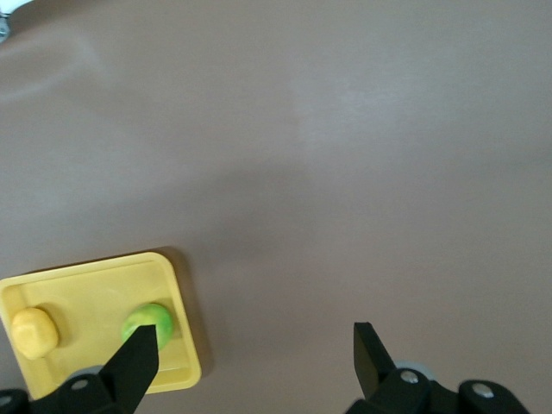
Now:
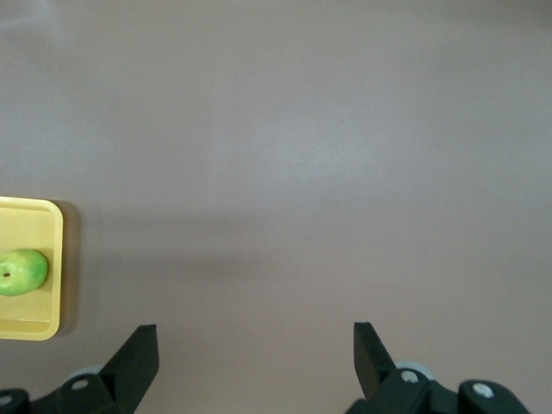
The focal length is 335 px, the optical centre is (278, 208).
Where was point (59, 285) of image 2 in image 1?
[189, 330]
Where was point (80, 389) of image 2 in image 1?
on the gripper
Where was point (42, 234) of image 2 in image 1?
[156, 284]
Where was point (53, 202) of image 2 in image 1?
[156, 251]
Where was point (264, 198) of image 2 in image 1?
[379, 185]
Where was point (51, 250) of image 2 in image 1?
[169, 298]
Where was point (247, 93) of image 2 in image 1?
[328, 68]
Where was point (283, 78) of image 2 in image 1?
[367, 35]
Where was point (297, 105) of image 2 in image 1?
[392, 63]
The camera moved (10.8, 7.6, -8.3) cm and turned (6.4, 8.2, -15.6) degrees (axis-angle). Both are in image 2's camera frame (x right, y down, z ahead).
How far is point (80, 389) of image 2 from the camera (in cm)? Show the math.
In image 1: it moves with the camera, so can't triangulate
Depth ≈ 10.0 cm
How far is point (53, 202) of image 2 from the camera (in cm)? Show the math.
In image 1: (156, 251)
Lens distortion: small
Without the rotation = (156, 251) rotated by (-6.4, -8.2, 15.6) degrees = (83, 249)
Disparity in y = 249 - 202 = 47 px
Pixels from centre = 249 - 208 = 41 px
Depth = (focal length × move down - pixels from centre × move ahead) / disparity = (335 × 7.6 - 41 × (-8.3)) / 47 = (2546 - (-340.3)) / 47 = 2886.3 / 47 = 61.4 cm
